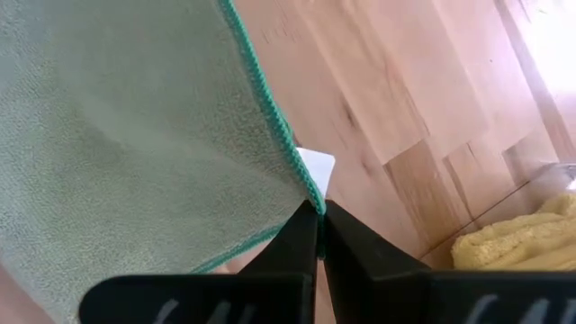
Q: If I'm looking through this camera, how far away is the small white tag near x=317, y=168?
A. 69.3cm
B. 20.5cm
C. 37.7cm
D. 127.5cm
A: B
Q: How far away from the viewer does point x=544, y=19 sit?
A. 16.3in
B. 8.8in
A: B
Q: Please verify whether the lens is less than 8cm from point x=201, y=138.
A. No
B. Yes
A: A
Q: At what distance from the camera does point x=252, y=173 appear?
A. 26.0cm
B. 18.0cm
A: B
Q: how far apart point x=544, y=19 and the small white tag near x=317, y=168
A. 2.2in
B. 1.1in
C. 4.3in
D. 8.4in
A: D
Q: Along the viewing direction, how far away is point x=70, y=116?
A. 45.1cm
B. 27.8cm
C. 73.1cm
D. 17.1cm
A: D
